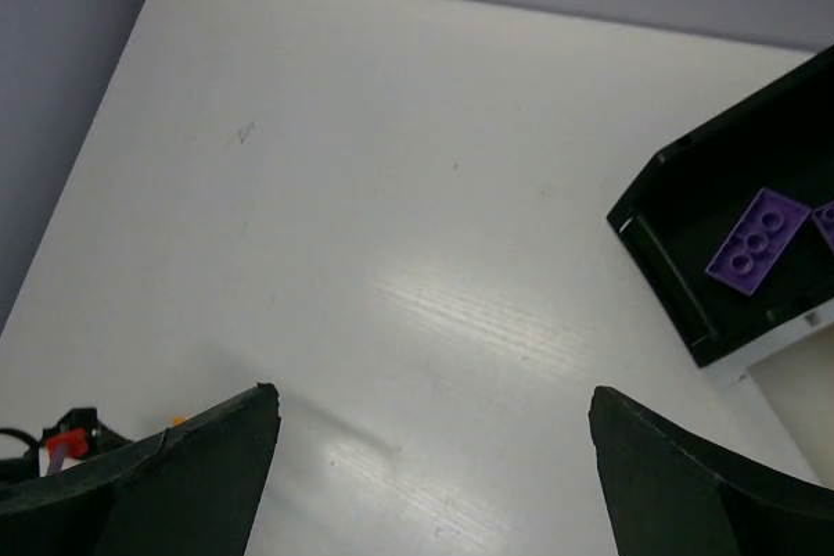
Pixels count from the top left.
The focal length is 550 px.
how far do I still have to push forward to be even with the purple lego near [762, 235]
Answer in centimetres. Looks like 18.3 centimetres.
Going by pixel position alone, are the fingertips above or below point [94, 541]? In the picture, the fingertips are above point [94, 541].
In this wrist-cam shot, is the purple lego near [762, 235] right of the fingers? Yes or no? Yes.
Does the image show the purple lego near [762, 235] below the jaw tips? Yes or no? No.
